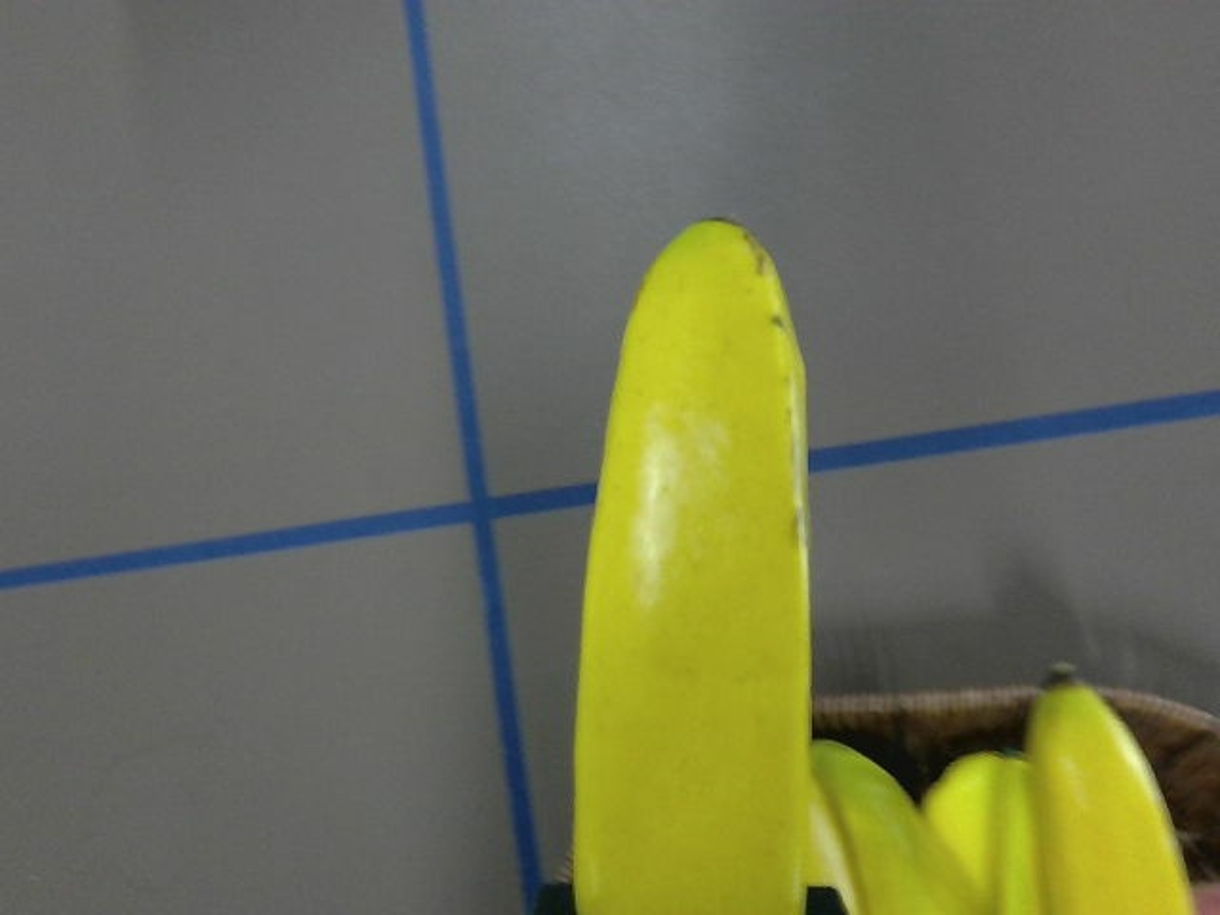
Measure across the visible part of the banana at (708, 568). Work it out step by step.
Physical size ≈ 3.0 cm
Edges: (588, 568), (807, 568)
Size in the image = 807 − 588 = 219 px
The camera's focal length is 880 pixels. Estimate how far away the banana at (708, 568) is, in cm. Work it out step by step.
Depth = focal length × physical size / size in the image = 880 × 3.0 / 219 = 12.1 cm
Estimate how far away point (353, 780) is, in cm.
42.1
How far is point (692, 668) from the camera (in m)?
0.112
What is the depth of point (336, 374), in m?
0.437
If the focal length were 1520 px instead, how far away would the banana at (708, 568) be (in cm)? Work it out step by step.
Depth = focal length × physical size / size in the image = 1520 × 3.0 / 219 = 20.8 cm
